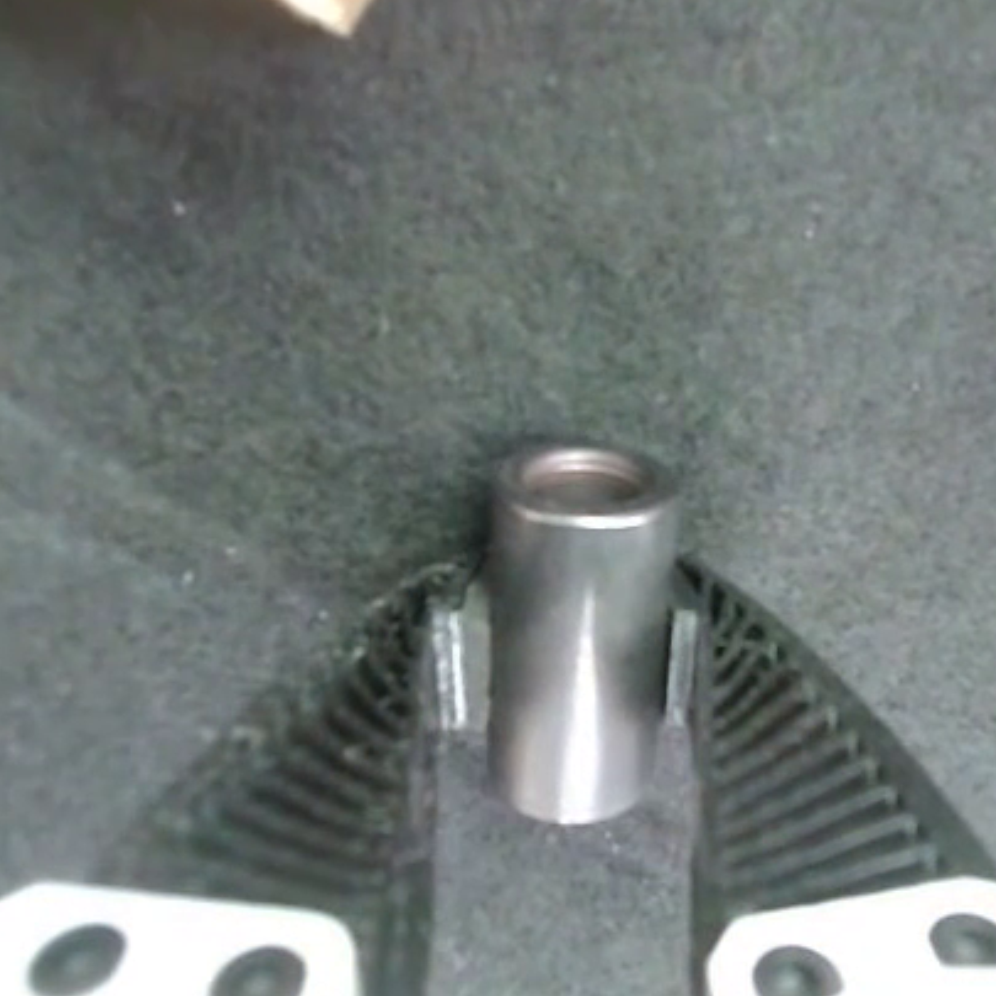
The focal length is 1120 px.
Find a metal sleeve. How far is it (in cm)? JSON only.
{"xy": [586, 554], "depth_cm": 10.8}
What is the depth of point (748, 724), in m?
0.100
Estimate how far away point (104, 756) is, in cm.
12.8
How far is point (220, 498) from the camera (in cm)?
12.3
